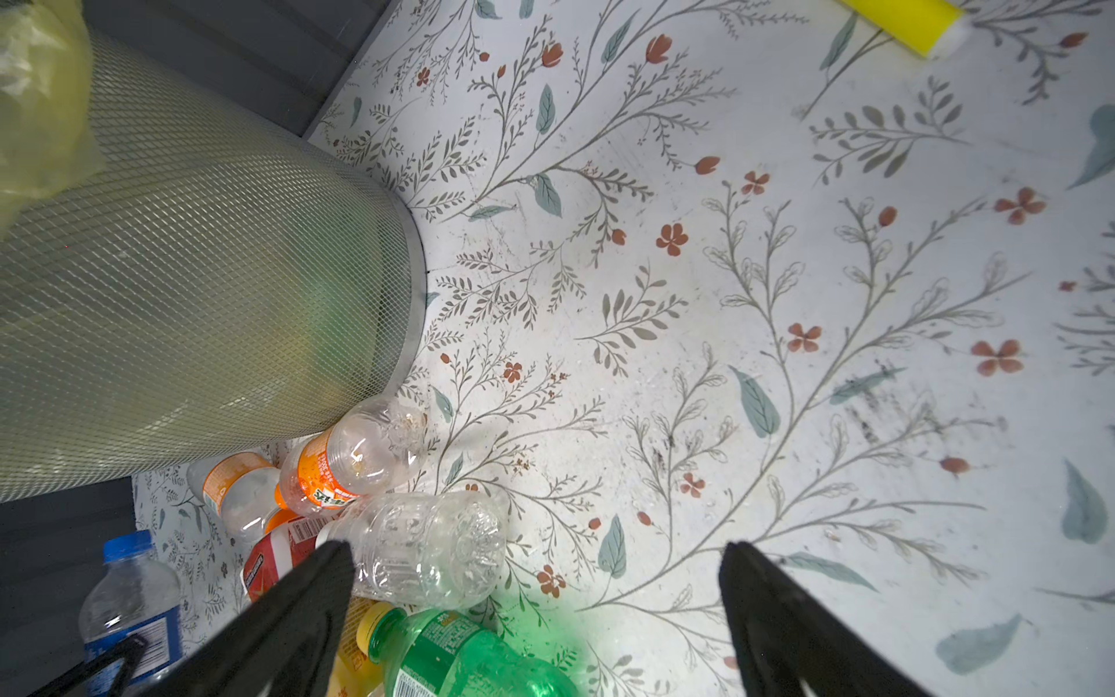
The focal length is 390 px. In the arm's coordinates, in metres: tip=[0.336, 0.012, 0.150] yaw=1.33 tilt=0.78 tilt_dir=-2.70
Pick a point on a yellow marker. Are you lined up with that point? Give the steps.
Yellow marker: pixel (931, 25)
Going straight down, the gripper lands at: (668, 464)
Gap right in the image: about 0.114 m
Gap up in the image: about 0.173 m
Image right, in the arm's axes = (cos(yaw), sin(yaw)) = (cos(1.33), sin(1.33)) = (0.238, 0.971)
Image up, in the arm's axes = (-sin(yaw), cos(yaw)) = (-0.971, 0.238)
Move = gap right * image right + gap up * image up = 0.114 * (0.238, 0.971) + 0.173 * (-0.971, 0.238) = (-0.141, 0.152) m
Target = tip + move = (0.336, 0.012) + (-0.141, 0.152) = (0.195, 0.164) m
Distance to move = sqrt((-0.141)^2 + 0.152^2) = 0.207 m
Lined up (within 0.02 m)? 0.207 >= 0.02, so no
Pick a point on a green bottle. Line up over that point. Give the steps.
Green bottle: pixel (439, 654)
Going straight down, the gripper lands at: (668, 464)
Gap right in the image: about -0.127 m
Gap up in the image: about -0.107 m
Image right, in the arm's axes = (cos(yaw), sin(yaw)) = (cos(1.33), sin(1.33)) = (0.238, 0.971)
Image up, in the arm's axes = (-sin(yaw), cos(yaw)) = (-0.971, 0.238)
Move = gap right * image right + gap up * image up = -0.127 * (0.238, 0.971) + (-0.107) * (-0.971, 0.238) = (0.074, -0.149) m
Target = tip + move = (0.336, 0.012) + (0.074, -0.149) = (0.410, -0.137) m
Distance to move = sqrt(0.074^2 + (-0.149)^2) = 0.166 m
Lined up already (within 0.02 m)? 0.166 >= 0.02, so no
